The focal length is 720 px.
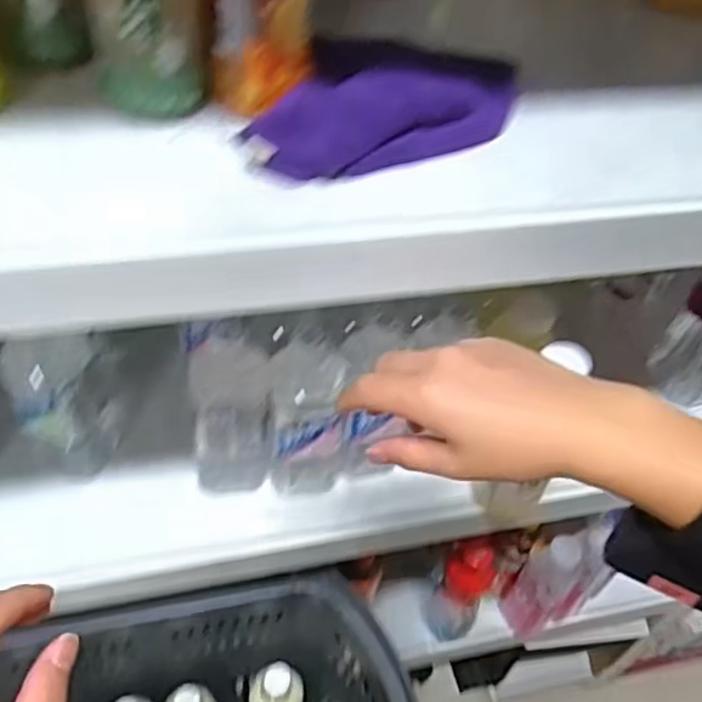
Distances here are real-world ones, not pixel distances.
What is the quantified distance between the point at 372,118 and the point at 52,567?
546 millimetres

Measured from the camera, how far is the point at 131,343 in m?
0.761

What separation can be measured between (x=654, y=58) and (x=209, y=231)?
453 millimetres

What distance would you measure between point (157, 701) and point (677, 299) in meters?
0.765

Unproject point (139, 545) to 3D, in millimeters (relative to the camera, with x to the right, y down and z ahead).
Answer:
(-219, 201, 739)

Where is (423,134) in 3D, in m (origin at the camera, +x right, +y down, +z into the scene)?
(0.046, -0.137, 0.453)

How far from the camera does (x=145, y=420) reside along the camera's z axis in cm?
75.2

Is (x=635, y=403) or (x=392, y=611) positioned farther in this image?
(x=392, y=611)

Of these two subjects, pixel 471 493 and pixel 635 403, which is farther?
pixel 471 493

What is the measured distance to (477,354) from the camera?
386 millimetres

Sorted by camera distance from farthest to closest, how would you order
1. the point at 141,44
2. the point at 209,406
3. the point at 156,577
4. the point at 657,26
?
the point at 156,577, the point at 657,26, the point at 209,406, the point at 141,44

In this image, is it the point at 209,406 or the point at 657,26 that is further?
the point at 657,26

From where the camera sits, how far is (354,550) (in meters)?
0.769

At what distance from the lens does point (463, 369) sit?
371 mm

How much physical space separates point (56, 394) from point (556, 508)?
466 millimetres

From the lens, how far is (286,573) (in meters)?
0.774

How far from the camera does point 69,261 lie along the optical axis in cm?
73.2

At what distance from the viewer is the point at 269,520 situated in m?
0.729

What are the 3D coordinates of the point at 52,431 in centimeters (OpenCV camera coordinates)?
(-25.8, 7.0, 62.0)

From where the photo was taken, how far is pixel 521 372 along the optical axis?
375 millimetres

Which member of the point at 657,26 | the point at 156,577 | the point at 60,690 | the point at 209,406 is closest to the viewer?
the point at 60,690

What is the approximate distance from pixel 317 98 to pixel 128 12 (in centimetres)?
11.2

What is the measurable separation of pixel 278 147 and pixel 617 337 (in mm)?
603
